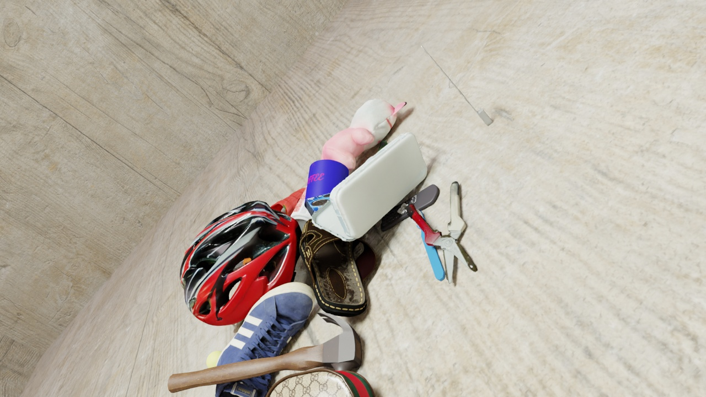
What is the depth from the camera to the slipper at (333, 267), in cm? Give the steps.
Opposite edges: (308, 220), (362, 312)
Physical size parallel to the image plane ≈ 17.6 cm
Size in the image = √((362 - 308)² + (312 - 220)²) = 107 px
Focal length ≈ 510 px
Distance = focal length × physical size / size in the image = 510 × 17.6 / 107 = 83.9 cm
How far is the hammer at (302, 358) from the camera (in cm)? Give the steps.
Opposite edges: (170, 375), (362, 351)
Physical size parallel to the image plane ≈ 28.5 cm
Size in the image = √((362 - 170)² + (375 - 351)²) = 193 px
Distance = focal length × physical size / size in the image = 510 × 28.5 / 193 = 75.3 cm
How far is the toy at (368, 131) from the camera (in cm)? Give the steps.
Opposite edges: (402, 102), (343, 164)
Physical size parallel to the image plane ≈ 18.9 cm
Size in the image = √((402 - 343)² + (164 - 102)²) = 86 px
Distance = focal length × physical size / size in the image = 510 × 18.9 / 86 = 112.1 cm
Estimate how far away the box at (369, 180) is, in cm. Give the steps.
Opposite edges: (315, 226), (415, 136)
Physical size parallel to the image plane ≈ 22.7 cm
Size in the image = √((415 - 315)² + (226 - 136)²) = 135 px
Distance = focal length × physical size / size in the image = 510 × 22.7 / 135 = 85.8 cm
